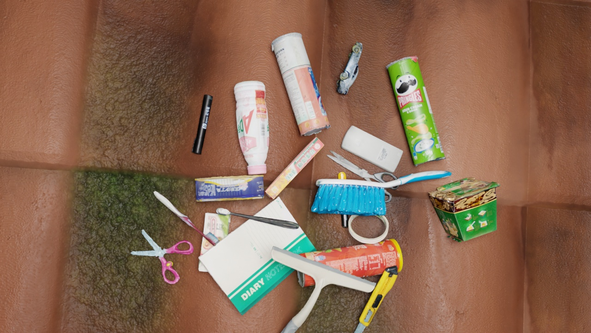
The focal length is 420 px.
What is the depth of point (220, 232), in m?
0.87
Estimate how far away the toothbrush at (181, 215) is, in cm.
88.1
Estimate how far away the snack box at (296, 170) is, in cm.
90.5
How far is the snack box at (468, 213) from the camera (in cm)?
92.0
